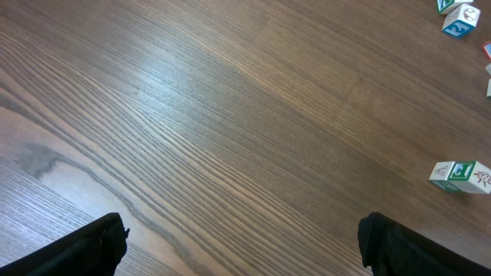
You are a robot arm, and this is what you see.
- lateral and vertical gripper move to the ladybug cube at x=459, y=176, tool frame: right 271 millimeters, down 109 millimeters
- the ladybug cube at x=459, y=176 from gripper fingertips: 348 millimeters
